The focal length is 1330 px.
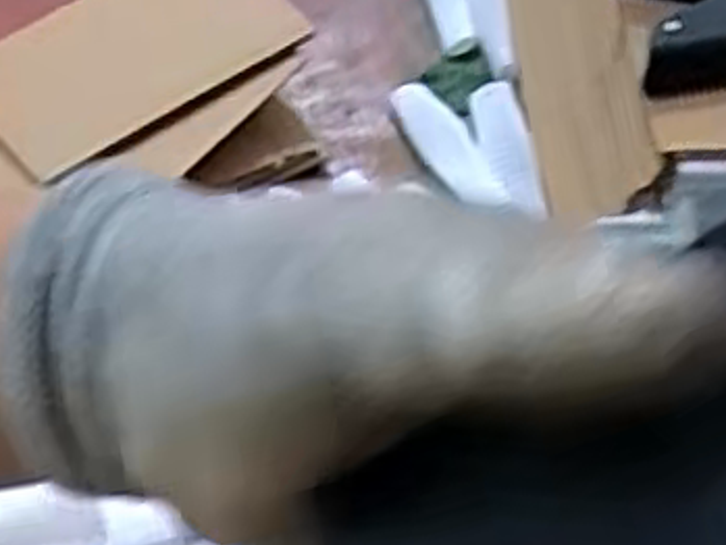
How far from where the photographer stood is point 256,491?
0.214 meters

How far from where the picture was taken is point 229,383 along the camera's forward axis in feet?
0.666

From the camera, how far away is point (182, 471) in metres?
0.220

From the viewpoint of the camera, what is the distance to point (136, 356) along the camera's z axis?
214mm

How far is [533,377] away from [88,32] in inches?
18.22

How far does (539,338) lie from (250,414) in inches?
2.11

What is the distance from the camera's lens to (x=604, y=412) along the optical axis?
176 mm

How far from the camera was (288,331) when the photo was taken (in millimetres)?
191

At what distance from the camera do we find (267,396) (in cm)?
20.0

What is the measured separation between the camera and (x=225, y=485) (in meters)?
0.217

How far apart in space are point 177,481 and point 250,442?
0.021 metres

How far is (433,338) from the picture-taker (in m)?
0.177

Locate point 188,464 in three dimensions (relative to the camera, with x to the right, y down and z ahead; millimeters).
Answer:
(-28, 31, 219)

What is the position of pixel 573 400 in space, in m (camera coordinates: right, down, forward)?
(0.028, 0.017, 0.176)

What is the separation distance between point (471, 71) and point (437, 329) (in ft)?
1.622

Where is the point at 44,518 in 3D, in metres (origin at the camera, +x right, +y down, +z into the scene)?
(-0.115, 0.089, 0.485)

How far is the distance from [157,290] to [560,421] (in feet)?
0.230
